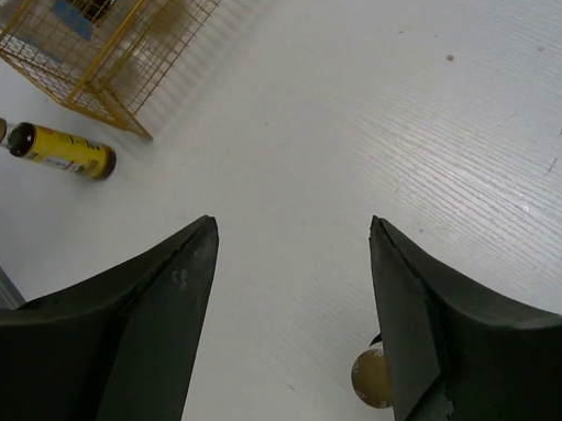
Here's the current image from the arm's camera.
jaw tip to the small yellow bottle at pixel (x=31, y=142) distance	38.9 cm.
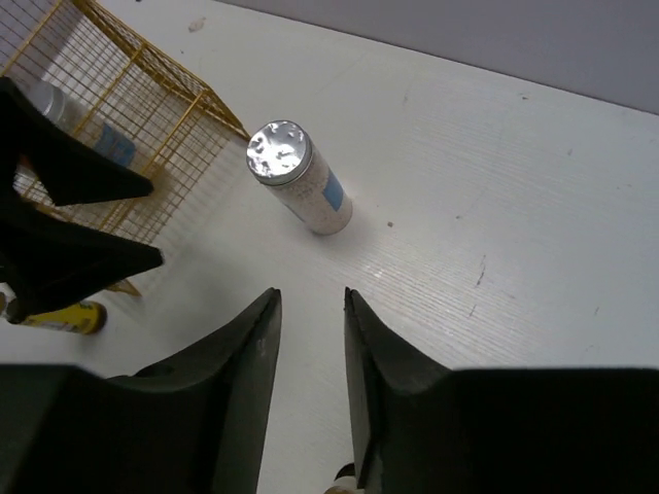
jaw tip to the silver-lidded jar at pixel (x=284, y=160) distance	21.5 cm.
